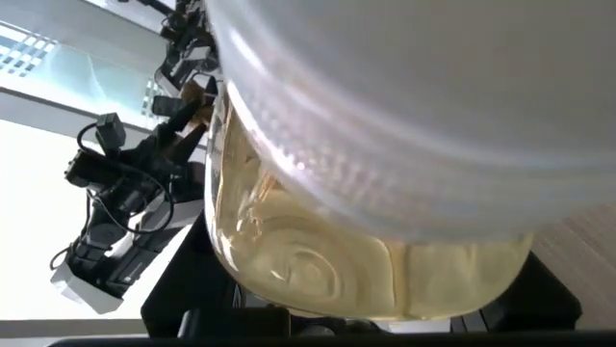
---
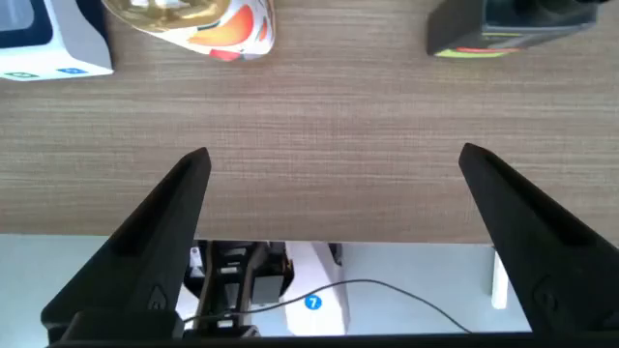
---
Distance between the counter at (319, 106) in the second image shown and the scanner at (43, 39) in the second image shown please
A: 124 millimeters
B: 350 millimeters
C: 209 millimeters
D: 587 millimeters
C
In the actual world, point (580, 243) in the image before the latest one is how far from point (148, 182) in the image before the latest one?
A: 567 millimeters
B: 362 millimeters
A
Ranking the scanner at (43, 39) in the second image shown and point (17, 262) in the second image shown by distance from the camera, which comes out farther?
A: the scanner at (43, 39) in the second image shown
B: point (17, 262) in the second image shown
B
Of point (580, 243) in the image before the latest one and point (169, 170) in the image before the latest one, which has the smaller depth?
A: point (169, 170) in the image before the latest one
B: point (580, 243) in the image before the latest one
B
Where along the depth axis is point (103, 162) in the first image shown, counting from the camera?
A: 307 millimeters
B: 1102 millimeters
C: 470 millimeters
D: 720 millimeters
C
